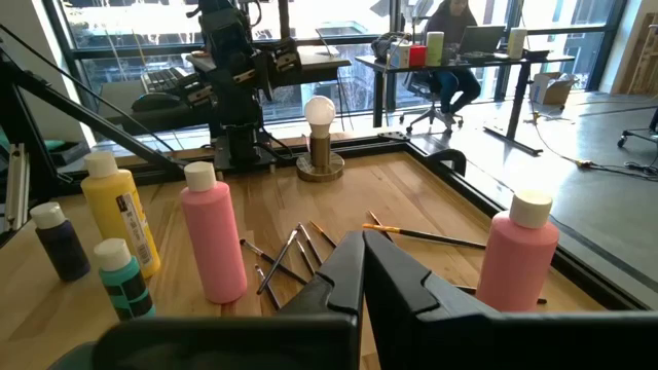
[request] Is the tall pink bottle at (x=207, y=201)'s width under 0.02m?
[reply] no
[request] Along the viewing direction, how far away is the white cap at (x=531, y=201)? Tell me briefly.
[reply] About 0.25m.
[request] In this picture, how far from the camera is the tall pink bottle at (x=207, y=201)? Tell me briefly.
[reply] Around 0.32m.
